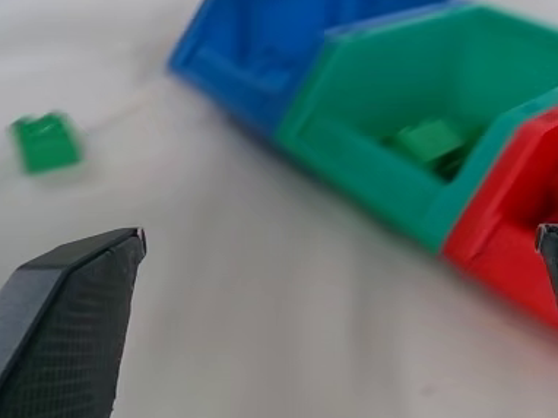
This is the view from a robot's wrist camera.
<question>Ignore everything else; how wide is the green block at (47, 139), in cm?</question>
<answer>3 cm</answer>
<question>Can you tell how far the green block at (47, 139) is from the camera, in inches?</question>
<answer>13 in</answer>
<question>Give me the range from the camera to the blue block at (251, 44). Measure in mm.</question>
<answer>407 mm</answer>
